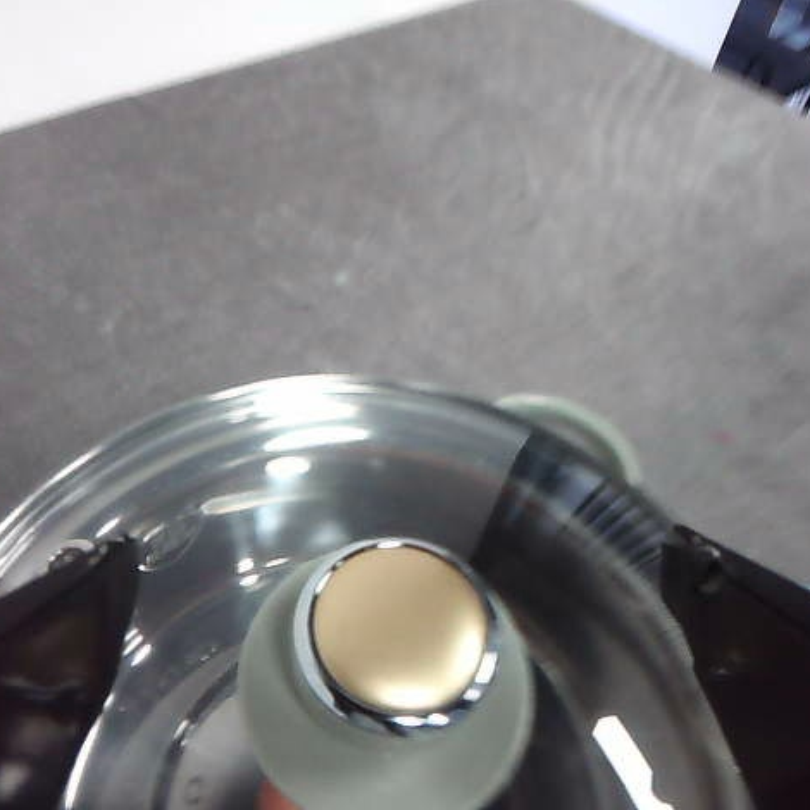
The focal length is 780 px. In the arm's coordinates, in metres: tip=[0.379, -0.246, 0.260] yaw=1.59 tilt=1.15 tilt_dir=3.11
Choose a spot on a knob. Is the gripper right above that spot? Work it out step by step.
Knob: pixel (395, 629)
Where the gripper would land: (381, 681)
Gap right in the image ~ 0.002 m
Gap up in the image ~ 0.012 m
Image right, in the arm's axes = (cos(yaw), sin(yaw)) = (cos(1.59), sin(1.59)) = (-0.019, 1.000)
Image up, in the arm's axes = (-sin(yaw), cos(yaw)) = (-1.000, -0.019)
Move = gap right * image right + gap up * image up = 0.002 * (-0.019, 1.000) + 0.012 * (-1.000, -0.019) = (-0.012, 0.002) m
Goal = tip + move = (0.379, -0.246) + (-0.012, 0.002) = (0.367, -0.244) m
Length of the move = sqrt((-0.012)**2 + 0.002**2) = 0.012 m
Lined up (within 0.02 m)? 0.012 < 0.02, so yes
